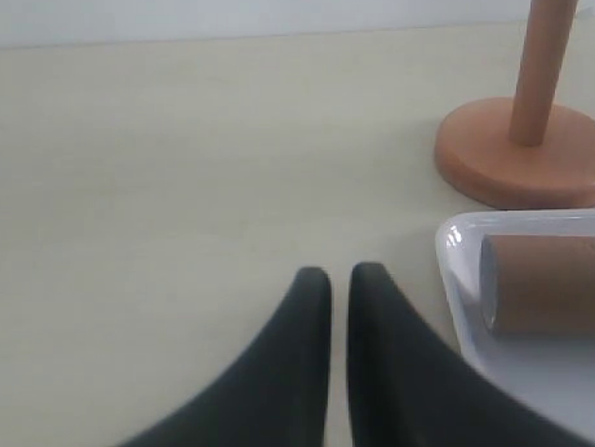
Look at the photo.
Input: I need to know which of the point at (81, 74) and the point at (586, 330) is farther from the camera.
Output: point at (81, 74)
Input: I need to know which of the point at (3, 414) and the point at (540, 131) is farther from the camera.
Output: point at (540, 131)
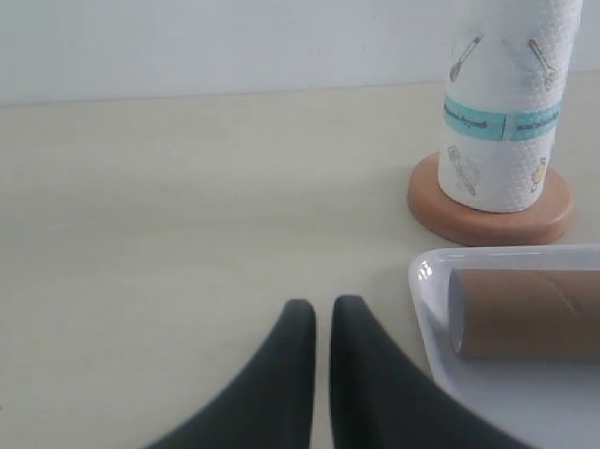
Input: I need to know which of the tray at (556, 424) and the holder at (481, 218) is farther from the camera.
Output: holder
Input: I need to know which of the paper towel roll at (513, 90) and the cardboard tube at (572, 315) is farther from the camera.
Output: paper towel roll
